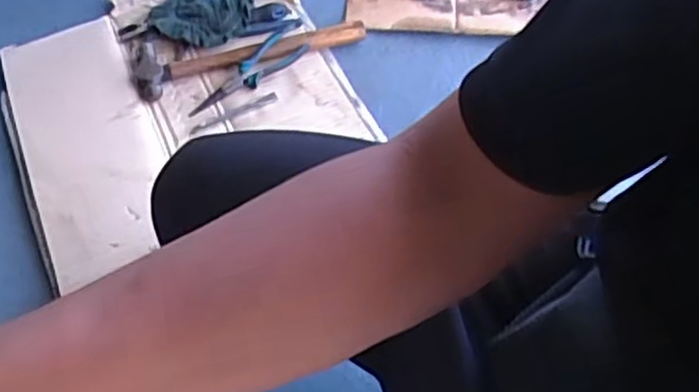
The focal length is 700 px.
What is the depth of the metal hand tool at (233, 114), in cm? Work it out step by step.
Edges: (189, 133), (277, 95)
Actual size across the view ≈ 13.5 cm
Size in pixels = √((277 - 189)² + (133 - 95)²) = 96 px
Distance = focal length × actual size / size in pixels = 700 × 13.5 / 96 = 98.4 cm
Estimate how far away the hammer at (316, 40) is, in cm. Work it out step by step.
Edges: (136, 86), (359, 22)
Actual size across the view ≈ 34.7 cm
Size in pixels = √((359 - 136)² + (86 - 22)²) = 232 px
Distance = focal length × actual size / size in pixels = 700 × 34.7 / 232 = 104.7 cm
